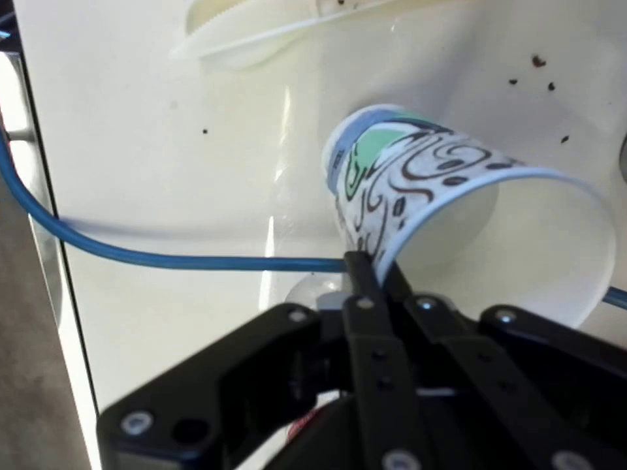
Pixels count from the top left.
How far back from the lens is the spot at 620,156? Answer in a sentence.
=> The camera sees the spot at 620,156 at a depth of 296 millimeters.
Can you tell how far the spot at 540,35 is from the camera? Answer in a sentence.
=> The camera's distance to the spot at 540,35 comes out to 246 millimeters.
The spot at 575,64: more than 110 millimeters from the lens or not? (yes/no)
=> yes
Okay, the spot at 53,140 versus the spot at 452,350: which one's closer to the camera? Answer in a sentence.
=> Comparing the spot at 53,140 and the spot at 452,350, the smaller distance from the camera belongs to the spot at 452,350.
